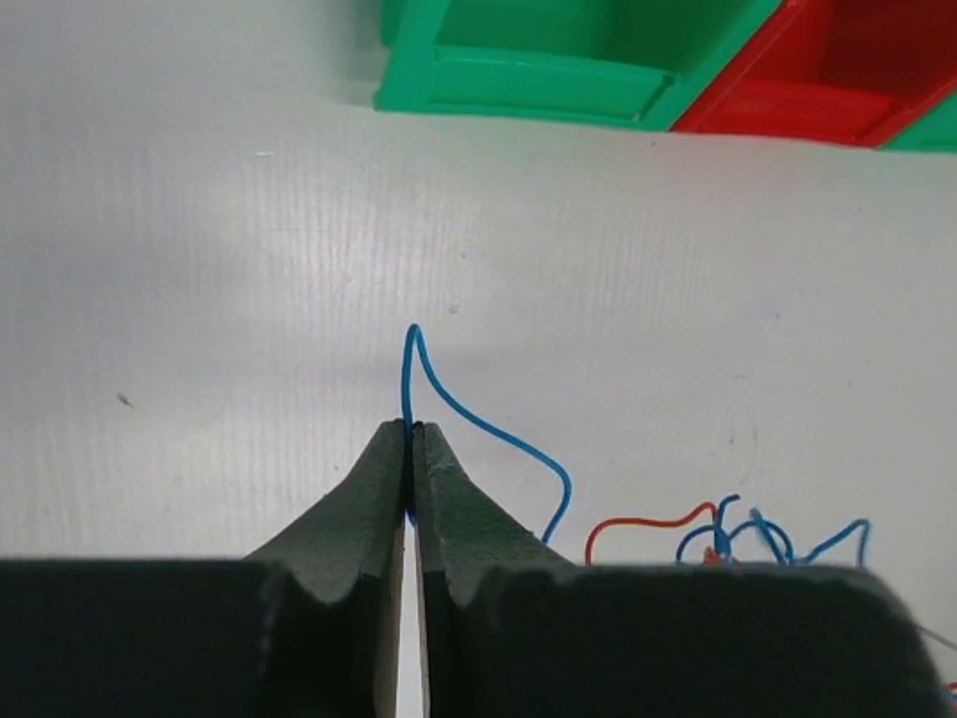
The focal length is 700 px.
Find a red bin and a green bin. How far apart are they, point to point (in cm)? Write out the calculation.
Red bin: pixel (873, 36), depth ≈ 30.6 cm
Green bin: pixel (581, 18), depth ≈ 28.0 cm
Difference in the image plane ≈ 13.6 cm
Depth difference = 30.6 − 28.0 = 2.6 cm
Straight-line distance = √(difference in the image plane² + depth difference²) = √(13.6² + 2.6²) = 13.8 cm
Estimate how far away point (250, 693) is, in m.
0.030
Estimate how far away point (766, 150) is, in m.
0.334
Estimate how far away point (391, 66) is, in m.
0.222
